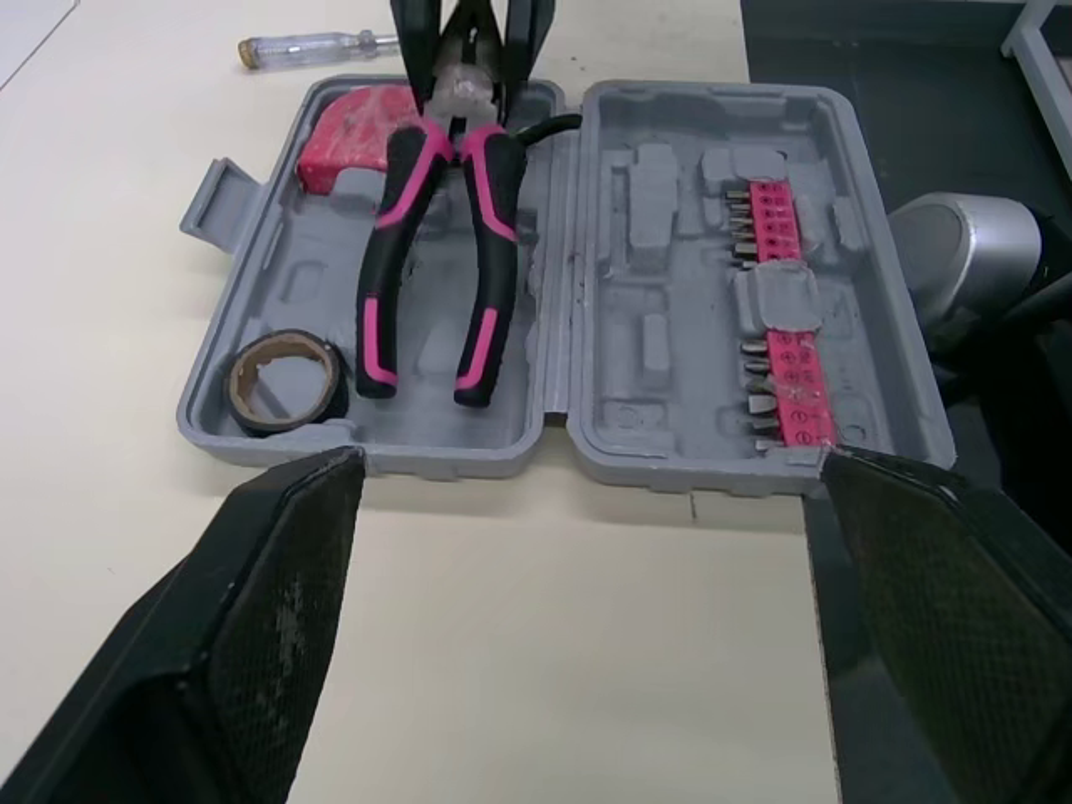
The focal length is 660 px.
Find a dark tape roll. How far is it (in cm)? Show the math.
Location: (280, 344)
Edges: (227, 397), (341, 365)
Size in the image = sqrt((341 - 227)**2 + (397 - 365)**2) = 118 px
Actual size ~ 4.0 cm
Distance = focal length * actual size / size in the image = 660 * 4.0 / 118 = 22.4 cm
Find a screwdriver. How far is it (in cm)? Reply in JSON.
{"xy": [310, 49], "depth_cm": 35.1}
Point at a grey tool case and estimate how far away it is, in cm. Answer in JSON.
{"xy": [633, 317], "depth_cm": 24.1}
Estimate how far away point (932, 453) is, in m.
0.20
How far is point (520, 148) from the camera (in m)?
0.23
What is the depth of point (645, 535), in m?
0.21
